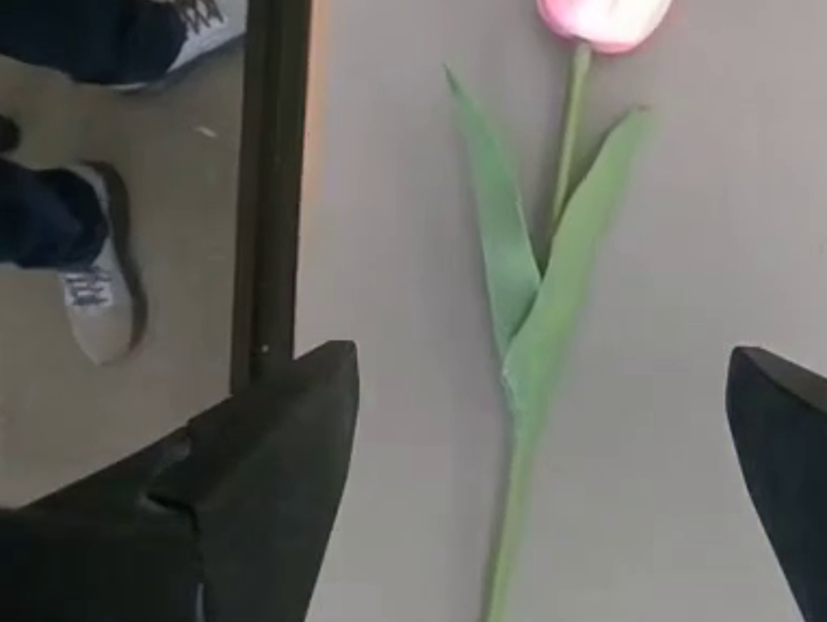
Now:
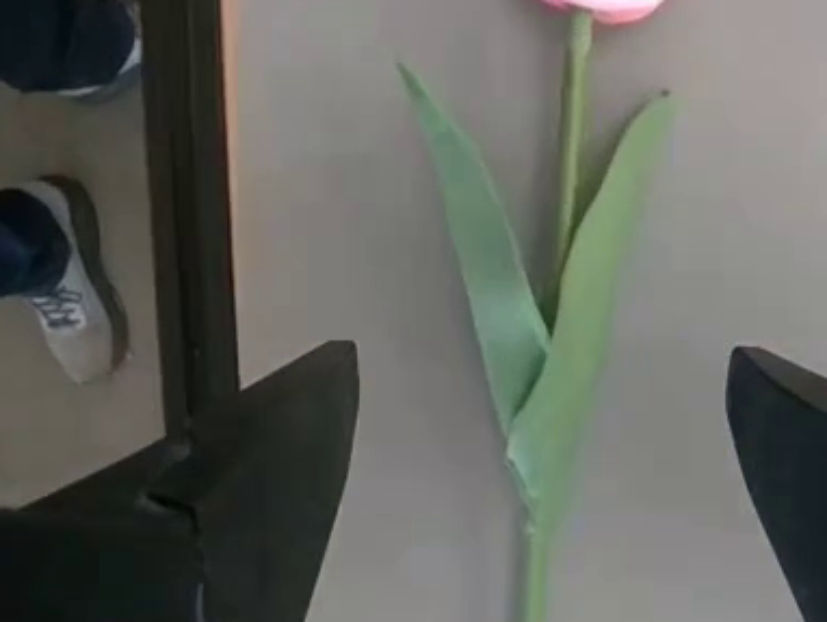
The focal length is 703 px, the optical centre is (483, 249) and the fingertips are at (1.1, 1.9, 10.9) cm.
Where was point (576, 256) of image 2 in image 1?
[568, 221]
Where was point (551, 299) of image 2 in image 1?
[545, 254]
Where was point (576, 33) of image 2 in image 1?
[579, 54]
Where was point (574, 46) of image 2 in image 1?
[576, 63]
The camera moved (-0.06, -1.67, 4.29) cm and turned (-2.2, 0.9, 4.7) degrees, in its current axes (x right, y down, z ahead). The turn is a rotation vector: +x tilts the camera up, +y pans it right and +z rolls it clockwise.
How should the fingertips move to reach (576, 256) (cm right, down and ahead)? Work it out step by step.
Same point in image 1: (568, 221)
Lens distortion: small
With the camera's turn undone = (568, 221) rotated by (2.2, -0.9, -4.7) degrees = (553, 188)
Disparity in y = 188 - 256 = -68 px
Pixels from centre = 188 - 249 = -61 px
Depth = (focal length × move down - pixels from centre × move ahead) / disparity = (703 × (-1.67) - (-61) × 4.29) / (-68) = (-1174.01 - (-261.69)) / (-68) = -912.32 / (-68) = 13.4 cm
Right of the camera = (x - centre x) × depth / focal length = (576 - 483) × 13.4 / 703 = 1.8 cm
Down from the camera = (y - centre y) × depth / focal length = (256 - 249) × 13.4 / 703 = 0.1 cm
Offset = (right, down, depth) - fingertips = (1.8, 0.1, 13.4) - (1.1, 1.9, 10.9) = (0.7, -1.8, 2.5) cm
Is that point where the fingertips would close? no
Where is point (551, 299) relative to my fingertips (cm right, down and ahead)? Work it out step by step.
Same point in image 1: (545, 254)
Lens distortion: small
With the camera's turn undone = (545, 254) rotated by (2.2, -0.9, -4.7) degrees = (533, 222)
Disparity in y = 222 - 299 = -77 px
Pixels from centre = 222 - 249 = -27 px
Depth = (focal length × move down - pixels from centre × move ahead) / disparity = (703 × (-1.67) - (-27) × 4.29) / (-77) = (-1174.01 - (-115.83)) / (-77) = -1058.18 / (-77) = 13.7 cm
Right of the camera = (x - centre x) × depth / focal length = (551 - 483) × 13.7 / 703 = 1.3 cm
Down from the camera = (y - centre y) × depth / focal length = (299 - 249) × 13.7 / 703 = 1.0 cm
Offset = (right, down, depth) - fingertips = (1.3, 1.0, 13.7) - (1.1, 1.9, 10.9) = (0.2, -0.9, 2.8) cm
Is that point where the fingertips would close? no
